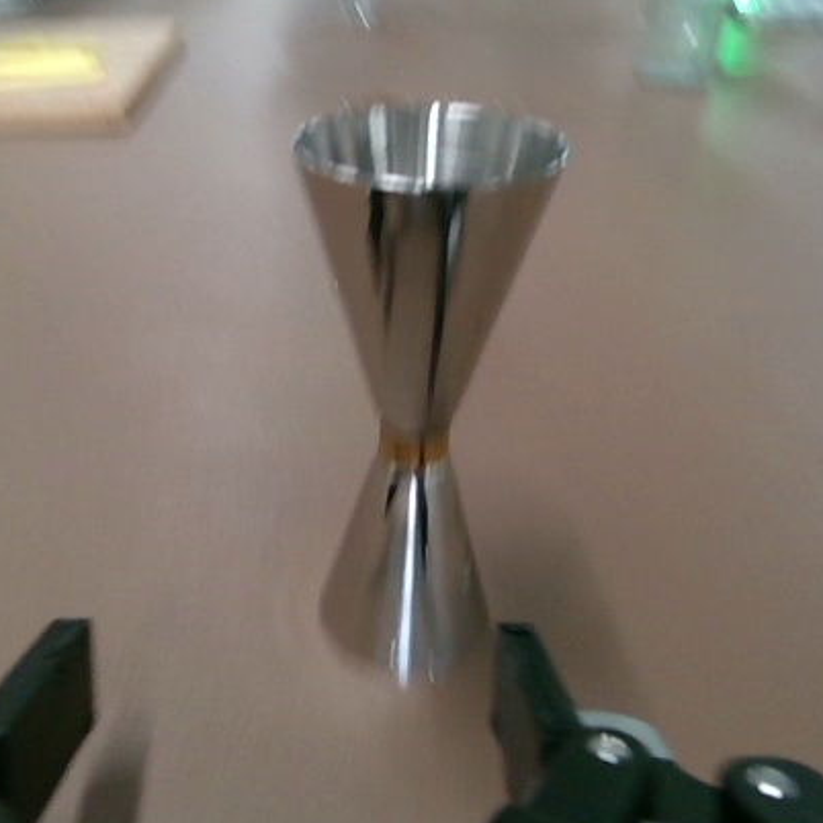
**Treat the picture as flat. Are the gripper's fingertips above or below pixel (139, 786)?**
Above.

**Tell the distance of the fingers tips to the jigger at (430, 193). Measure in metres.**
0.100 m.

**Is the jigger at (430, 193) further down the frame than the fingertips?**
No.

